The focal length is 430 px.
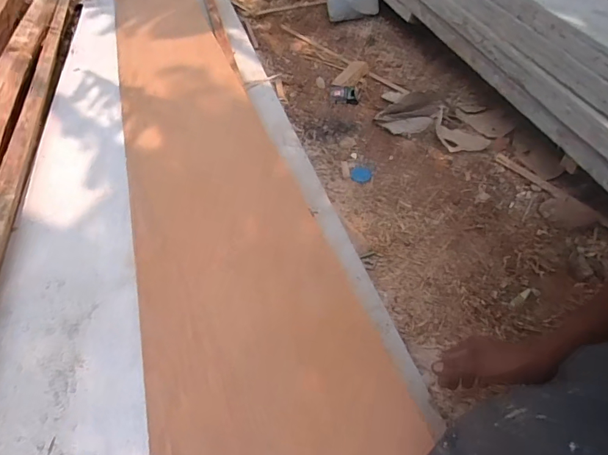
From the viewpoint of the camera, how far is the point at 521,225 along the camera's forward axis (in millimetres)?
1007

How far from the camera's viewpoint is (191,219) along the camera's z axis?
0.908 m

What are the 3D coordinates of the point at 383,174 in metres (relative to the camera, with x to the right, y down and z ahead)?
(0.218, -0.144, 1.164)

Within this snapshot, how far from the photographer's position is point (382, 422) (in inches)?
22.27

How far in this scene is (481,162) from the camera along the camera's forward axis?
1177mm

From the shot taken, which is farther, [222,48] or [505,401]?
[222,48]

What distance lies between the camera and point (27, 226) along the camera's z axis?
0.934 meters

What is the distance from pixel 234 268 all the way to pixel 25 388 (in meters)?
0.359

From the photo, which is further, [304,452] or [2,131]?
[2,131]

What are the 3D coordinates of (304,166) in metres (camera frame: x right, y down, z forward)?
(0.003, -0.154, 1.086)

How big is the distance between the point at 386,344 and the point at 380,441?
0.178 m

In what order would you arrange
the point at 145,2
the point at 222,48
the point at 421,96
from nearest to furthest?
the point at 421,96 < the point at 222,48 < the point at 145,2

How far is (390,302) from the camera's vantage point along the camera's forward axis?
850 mm

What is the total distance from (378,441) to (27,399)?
20.30 inches

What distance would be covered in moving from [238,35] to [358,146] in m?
0.793

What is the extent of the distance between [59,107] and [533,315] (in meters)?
1.384

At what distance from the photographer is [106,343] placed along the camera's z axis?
0.720 metres

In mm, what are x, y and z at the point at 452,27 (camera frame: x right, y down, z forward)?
(442, -597, 1264)

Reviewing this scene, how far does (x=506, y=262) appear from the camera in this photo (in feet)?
3.071

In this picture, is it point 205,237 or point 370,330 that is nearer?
point 370,330

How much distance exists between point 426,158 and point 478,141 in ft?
0.520

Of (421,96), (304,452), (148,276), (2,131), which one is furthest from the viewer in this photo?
(421,96)

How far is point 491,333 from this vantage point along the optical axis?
816 millimetres
